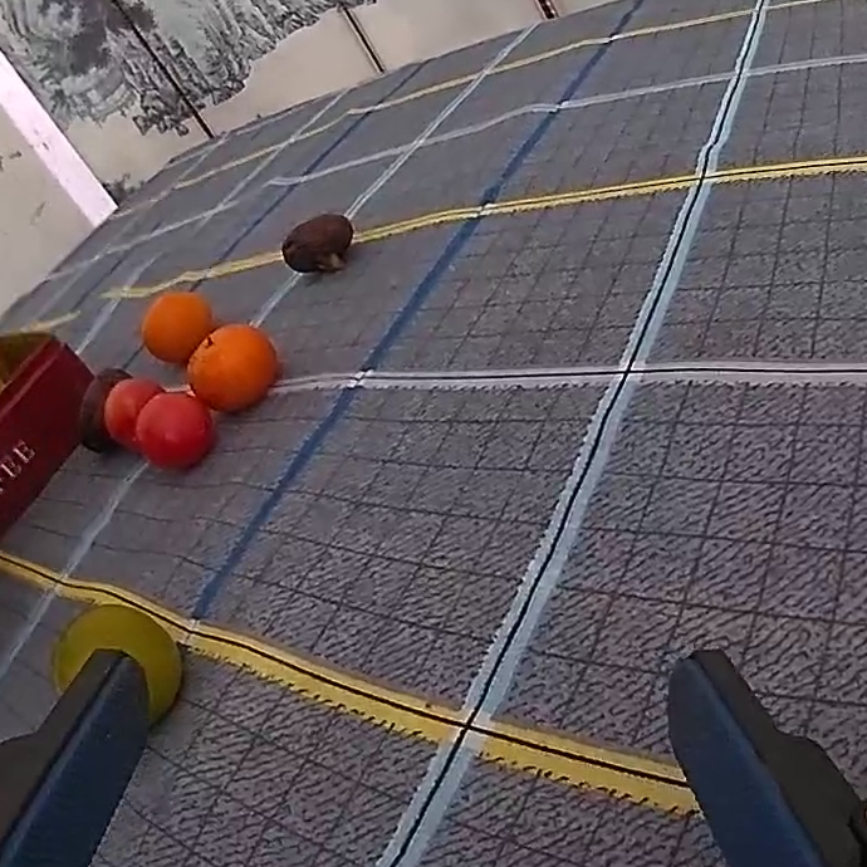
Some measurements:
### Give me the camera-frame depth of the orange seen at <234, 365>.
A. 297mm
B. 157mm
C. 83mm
A.

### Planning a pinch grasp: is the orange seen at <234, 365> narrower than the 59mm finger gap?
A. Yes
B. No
A.

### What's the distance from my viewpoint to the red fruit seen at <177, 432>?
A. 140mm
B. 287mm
B.

